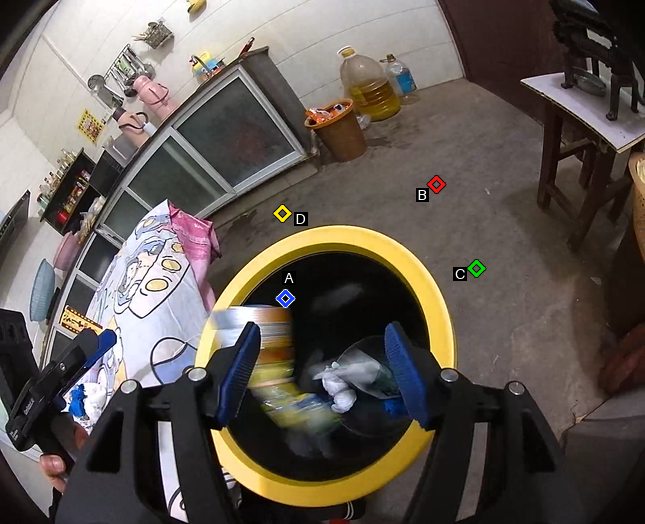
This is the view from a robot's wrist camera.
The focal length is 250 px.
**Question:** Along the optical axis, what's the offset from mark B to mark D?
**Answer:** 378 mm

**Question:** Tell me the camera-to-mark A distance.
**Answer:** 308 mm

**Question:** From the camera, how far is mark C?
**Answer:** 604 mm

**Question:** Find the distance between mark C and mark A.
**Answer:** 565 mm

